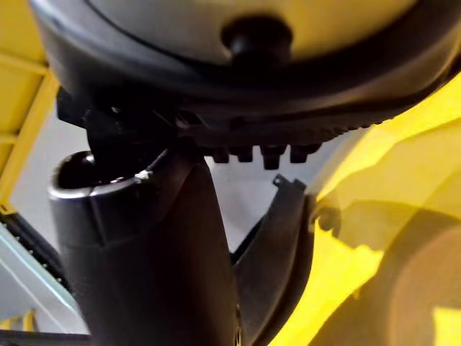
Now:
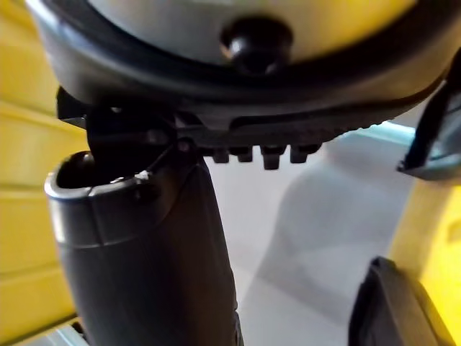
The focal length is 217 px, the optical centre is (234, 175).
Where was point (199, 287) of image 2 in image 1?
on the gripper
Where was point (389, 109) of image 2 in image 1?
on the gripper
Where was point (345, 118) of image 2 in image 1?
on the gripper
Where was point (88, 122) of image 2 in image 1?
on the gripper
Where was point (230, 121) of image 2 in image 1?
on the gripper
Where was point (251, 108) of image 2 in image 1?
on the gripper
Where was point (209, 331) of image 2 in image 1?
on the gripper
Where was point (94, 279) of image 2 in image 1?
on the gripper
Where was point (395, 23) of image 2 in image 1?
on the gripper
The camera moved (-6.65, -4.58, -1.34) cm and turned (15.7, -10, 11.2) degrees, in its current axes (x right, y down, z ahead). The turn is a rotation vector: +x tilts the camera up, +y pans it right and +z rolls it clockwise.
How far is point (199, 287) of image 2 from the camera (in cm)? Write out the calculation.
Same point in image 1: it moves with the camera, so can't triangulate
Depth ≈ 7.3 cm
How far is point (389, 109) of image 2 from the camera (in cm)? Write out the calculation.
Same point in image 1: it moves with the camera, so can't triangulate
Depth ≈ 7.3 cm
